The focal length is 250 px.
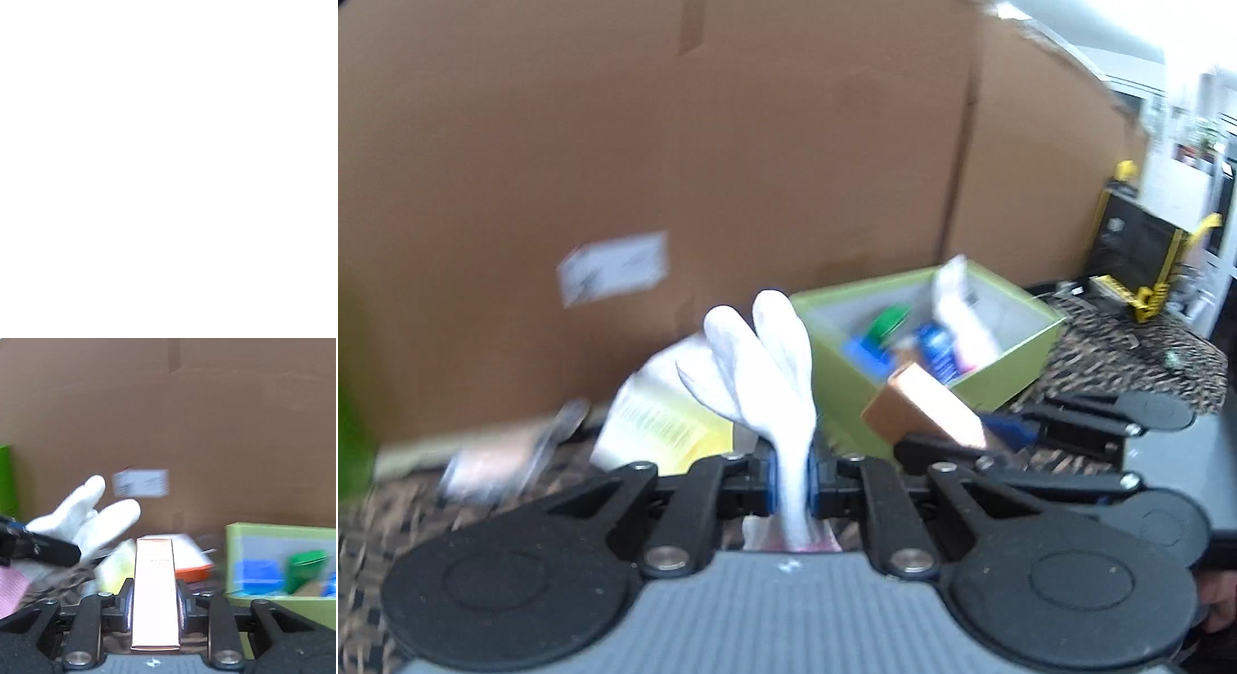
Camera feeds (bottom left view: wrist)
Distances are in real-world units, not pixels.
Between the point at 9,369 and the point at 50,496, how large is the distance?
0.296 meters

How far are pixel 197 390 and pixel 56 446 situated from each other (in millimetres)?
266

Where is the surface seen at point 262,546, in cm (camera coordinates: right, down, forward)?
(13.7, 5.7, 34.5)

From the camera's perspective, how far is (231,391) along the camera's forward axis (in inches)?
12.74

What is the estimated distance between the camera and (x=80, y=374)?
1.202 feet

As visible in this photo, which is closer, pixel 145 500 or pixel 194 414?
pixel 194 414

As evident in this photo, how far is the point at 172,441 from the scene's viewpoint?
368 millimetres

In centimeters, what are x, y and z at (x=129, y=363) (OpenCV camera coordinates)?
(-5.7, -22.1, 34.3)

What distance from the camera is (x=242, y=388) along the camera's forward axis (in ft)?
1.044

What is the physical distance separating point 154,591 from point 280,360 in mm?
347

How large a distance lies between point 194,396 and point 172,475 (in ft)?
0.404

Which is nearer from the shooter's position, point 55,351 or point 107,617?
point 107,617

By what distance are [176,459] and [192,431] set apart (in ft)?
0.163

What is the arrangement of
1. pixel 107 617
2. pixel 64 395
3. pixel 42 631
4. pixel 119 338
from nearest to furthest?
pixel 42 631, pixel 107 617, pixel 119 338, pixel 64 395

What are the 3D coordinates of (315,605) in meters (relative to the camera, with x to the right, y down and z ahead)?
(0.137, 0.088, 0.189)

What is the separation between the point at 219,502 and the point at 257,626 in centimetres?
31.3

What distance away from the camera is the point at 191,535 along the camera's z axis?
0.407 metres

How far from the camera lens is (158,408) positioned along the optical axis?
0.357 meters

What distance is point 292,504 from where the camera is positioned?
0.351 meters

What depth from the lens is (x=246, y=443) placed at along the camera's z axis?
1.124 ft

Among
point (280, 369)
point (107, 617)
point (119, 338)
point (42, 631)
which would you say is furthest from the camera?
point (119, 338)

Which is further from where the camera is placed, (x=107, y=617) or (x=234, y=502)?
(x=234, y=502)

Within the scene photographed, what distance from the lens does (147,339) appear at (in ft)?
1.061
